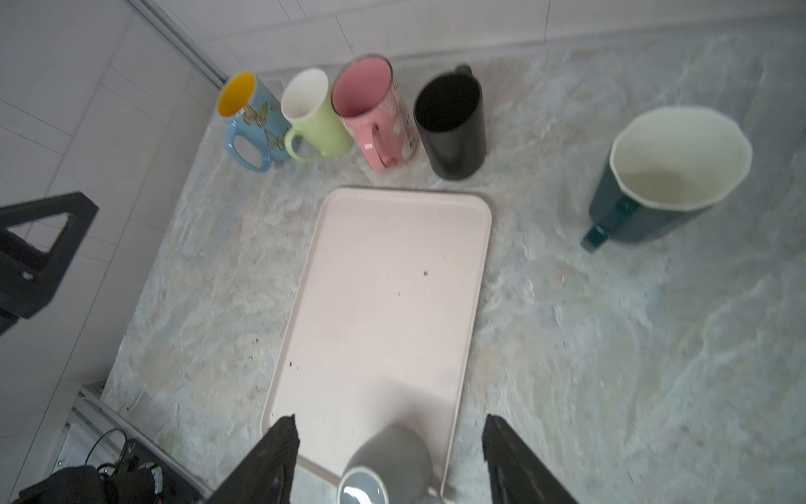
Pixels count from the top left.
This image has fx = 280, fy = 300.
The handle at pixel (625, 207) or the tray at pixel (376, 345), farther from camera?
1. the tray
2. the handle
1
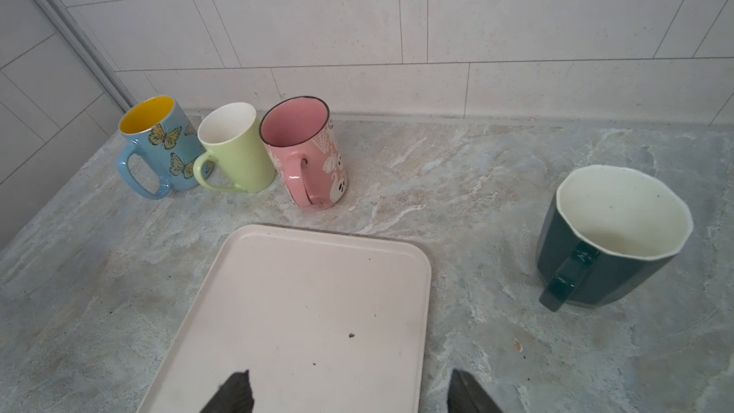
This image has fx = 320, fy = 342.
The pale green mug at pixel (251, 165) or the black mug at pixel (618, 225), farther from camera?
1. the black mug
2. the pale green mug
2
